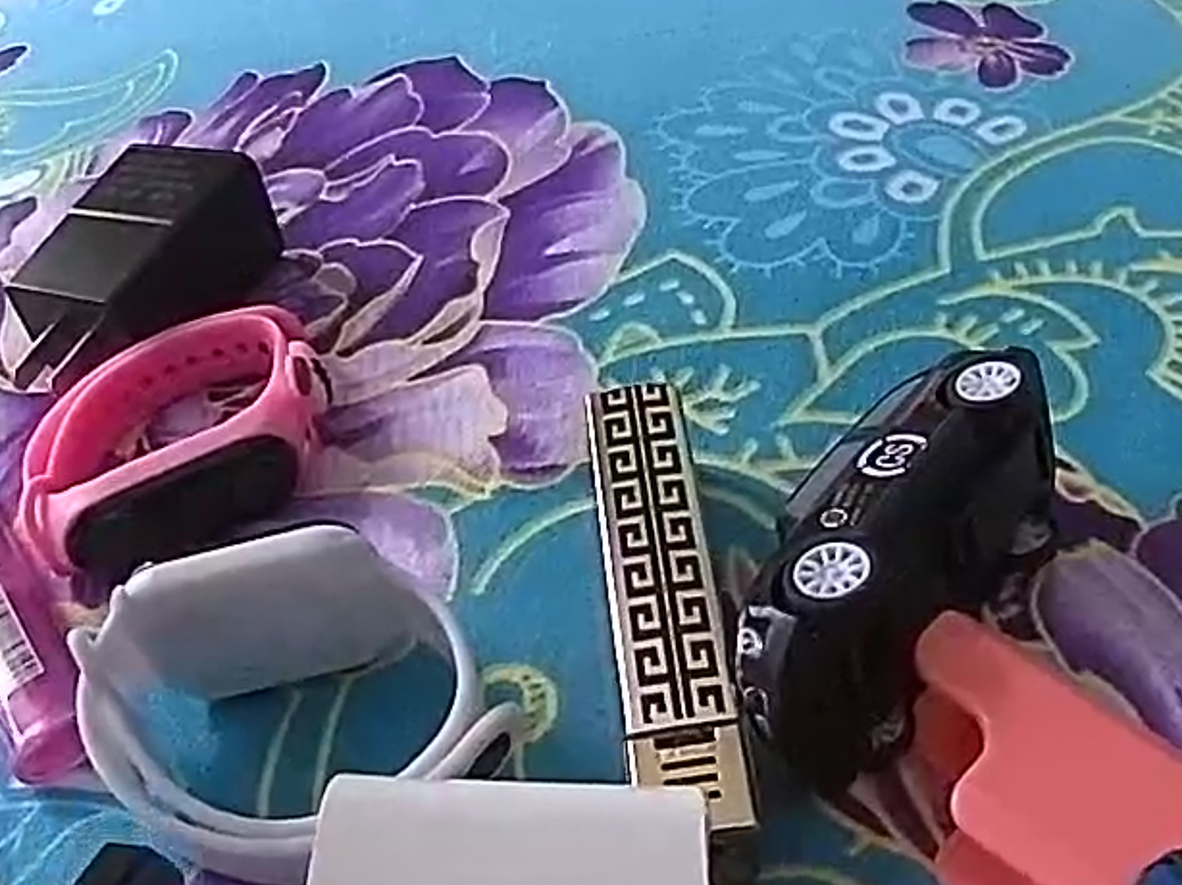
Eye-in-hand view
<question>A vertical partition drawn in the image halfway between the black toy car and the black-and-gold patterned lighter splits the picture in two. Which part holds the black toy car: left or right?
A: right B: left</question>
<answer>A: right</answer>
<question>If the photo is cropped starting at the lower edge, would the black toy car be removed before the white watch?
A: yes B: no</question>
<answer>B: no</answer>
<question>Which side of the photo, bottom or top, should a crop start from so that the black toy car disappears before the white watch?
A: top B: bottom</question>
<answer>A: top</answer>
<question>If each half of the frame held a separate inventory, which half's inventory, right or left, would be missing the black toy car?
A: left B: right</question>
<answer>A: left</answer>
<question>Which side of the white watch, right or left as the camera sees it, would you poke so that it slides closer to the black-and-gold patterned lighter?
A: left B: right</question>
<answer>A: left</answer>
